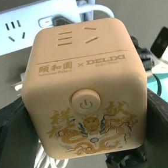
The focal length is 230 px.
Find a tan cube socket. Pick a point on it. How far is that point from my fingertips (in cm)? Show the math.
Where the fingertips would meet: pixel (90, 92), depth ≈ 14.9 cm
Tan cube socket: pixel (83, 80), depth ≈ 9.6 cm
Ahead = object depth − fingertip depth = 9.6 − 14.9 = -5.3 cm
Right of the fingertips ≈ -0.3 cm
Down from the fingertips ≈ -1.2 cm
Straight-line distance = √(ahead² + right² + down²) = √((-5.3)² + (-0.3)² + (-1.2)²) = 5.4 cm
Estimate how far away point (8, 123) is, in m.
0.088
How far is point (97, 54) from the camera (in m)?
0.107
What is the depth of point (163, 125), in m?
0.096
